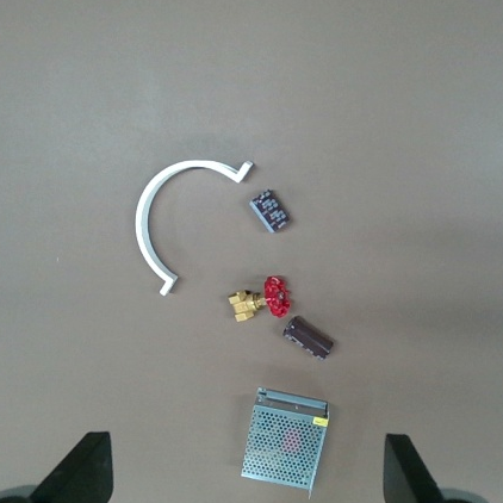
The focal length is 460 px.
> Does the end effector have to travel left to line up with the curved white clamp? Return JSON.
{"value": true}
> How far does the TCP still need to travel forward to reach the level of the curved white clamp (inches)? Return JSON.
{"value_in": 15.8}
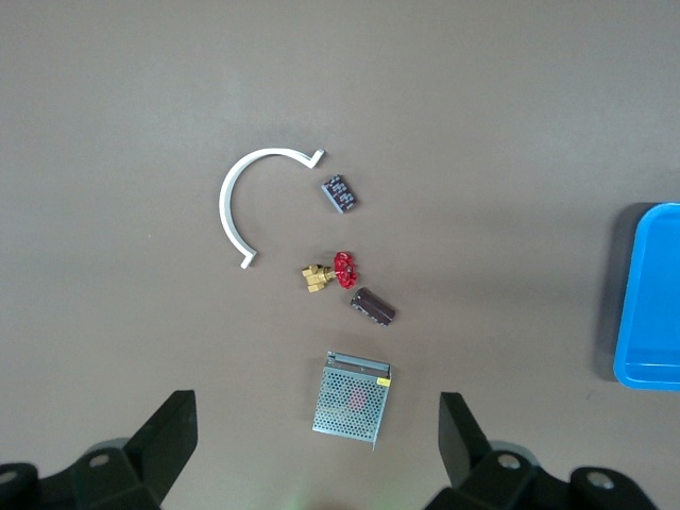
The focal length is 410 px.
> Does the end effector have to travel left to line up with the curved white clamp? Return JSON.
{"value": true}
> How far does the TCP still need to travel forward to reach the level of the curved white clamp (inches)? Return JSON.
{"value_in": 15.8}
